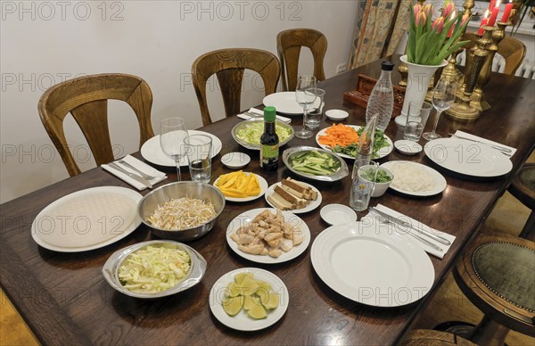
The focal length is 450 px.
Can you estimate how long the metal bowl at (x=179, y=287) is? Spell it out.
two hundred eighteen millimetres

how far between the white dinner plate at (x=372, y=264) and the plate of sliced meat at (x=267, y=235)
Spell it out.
two hundred fifty-one millimetres

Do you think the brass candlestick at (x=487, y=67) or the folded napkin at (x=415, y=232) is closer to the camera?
the folded napkin

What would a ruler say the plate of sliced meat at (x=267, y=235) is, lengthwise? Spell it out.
one hundred ninety-eight millimetres

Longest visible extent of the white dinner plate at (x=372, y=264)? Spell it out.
two hundred eighty-nine millimetres

